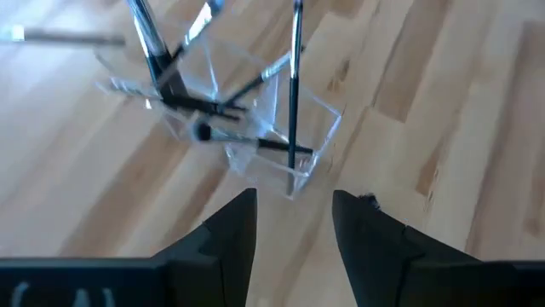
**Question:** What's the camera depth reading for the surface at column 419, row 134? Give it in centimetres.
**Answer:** It's about 27.3 cm away.

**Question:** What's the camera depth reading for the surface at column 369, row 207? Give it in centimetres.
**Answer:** It's about 8.9 cm away.

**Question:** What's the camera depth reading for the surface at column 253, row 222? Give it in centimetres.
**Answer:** It's about 9.1 cm away.

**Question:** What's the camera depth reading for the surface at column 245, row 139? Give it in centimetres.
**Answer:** It's about 18.7 cm away.

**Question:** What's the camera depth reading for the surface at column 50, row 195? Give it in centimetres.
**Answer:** It's about 23.8 cm away.

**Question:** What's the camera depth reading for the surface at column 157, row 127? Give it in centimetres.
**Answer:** It's about 26.3 cm away.

